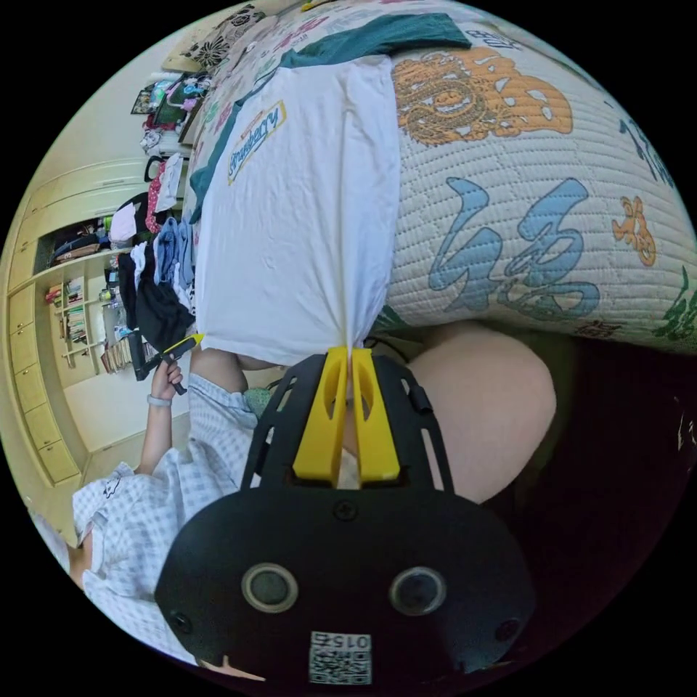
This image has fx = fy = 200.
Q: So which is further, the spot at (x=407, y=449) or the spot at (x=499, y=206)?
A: the spot at (x=499, y=206)
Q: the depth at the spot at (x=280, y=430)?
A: ~7.2 centimetres
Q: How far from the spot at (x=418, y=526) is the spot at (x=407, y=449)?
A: ~2.8 centimetres
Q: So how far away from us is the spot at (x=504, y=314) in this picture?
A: ~16.1 centimetres
